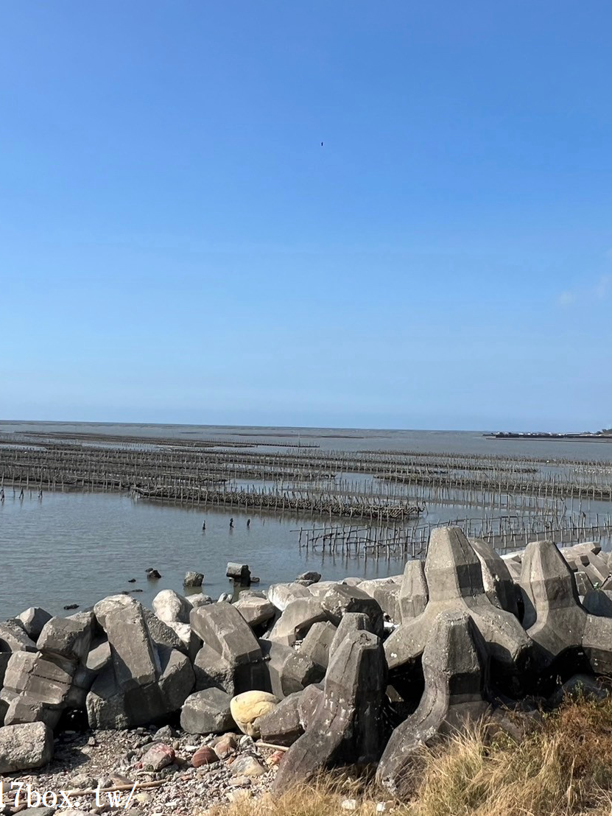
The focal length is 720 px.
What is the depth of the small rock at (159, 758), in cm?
694.1
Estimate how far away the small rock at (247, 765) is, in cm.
659.8
